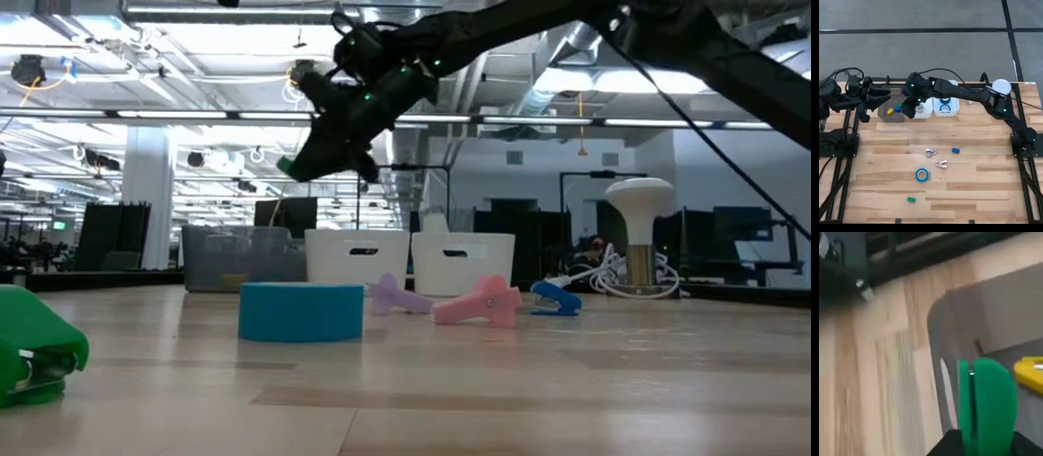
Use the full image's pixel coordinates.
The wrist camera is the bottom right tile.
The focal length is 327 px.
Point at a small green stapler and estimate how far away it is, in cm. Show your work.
Position in the image: (985, 419)
Endpoints: (958, 424), (1014, 424)
Size in pixels = 1014 - 958 = 56 px
Physical size ≈ 1.6 cm
Depth = focal length · physical size / size in pixels = 327 · 1.6 / 56 = 9.3 cm
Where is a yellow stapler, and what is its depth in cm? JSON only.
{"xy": [1039, 374], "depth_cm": 25.0}
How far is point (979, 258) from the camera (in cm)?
34.8
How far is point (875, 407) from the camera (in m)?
0.307
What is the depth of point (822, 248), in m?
0.344
